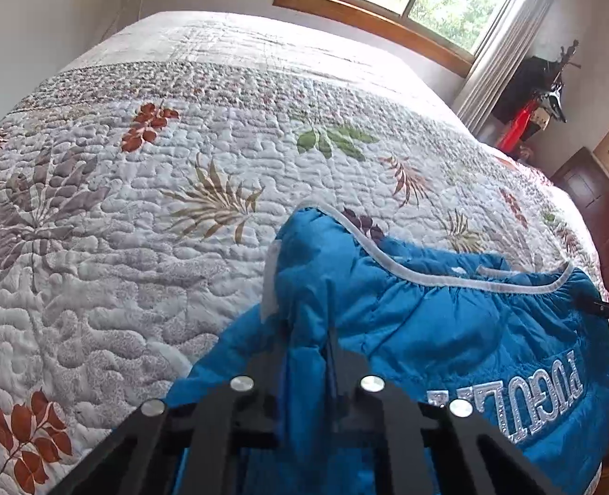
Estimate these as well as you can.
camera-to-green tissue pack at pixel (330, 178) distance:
no green tissue pack in view
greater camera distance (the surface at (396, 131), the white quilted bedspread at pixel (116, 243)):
the surface at (396, 131)
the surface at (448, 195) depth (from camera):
36 cm
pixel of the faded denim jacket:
not in frame
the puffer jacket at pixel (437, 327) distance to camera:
17 cm
